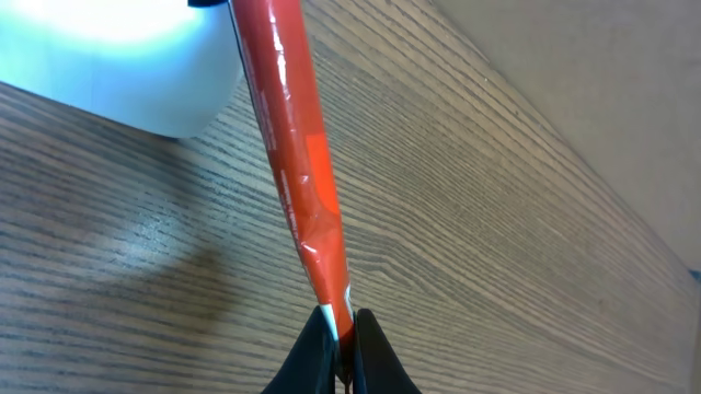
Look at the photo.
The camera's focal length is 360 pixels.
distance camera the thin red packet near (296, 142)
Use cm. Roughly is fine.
7 centimeters
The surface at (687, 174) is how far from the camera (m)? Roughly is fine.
0.32 meters
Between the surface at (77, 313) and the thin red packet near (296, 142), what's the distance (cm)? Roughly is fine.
12 centimeters
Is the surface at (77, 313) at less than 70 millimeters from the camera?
no
